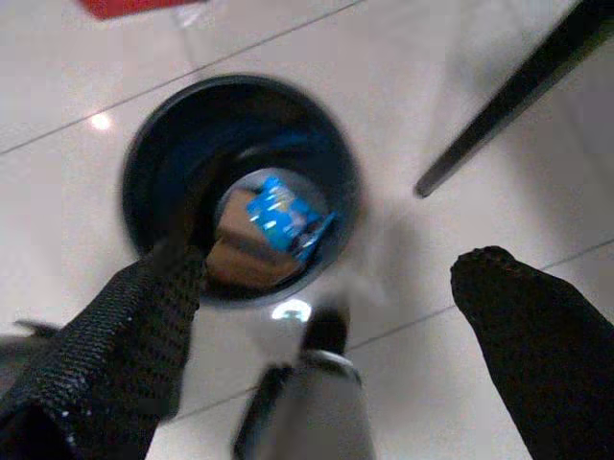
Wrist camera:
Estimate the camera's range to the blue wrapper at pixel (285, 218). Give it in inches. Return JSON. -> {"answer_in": 22.6}
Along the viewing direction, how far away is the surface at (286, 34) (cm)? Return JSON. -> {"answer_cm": 65.4}
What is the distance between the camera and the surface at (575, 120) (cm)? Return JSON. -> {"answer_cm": 59.3}
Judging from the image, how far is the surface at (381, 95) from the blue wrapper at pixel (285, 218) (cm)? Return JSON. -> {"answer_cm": 25.6}
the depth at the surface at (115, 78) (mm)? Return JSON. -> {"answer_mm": 672}
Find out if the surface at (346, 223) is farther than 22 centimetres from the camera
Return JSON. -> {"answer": true}
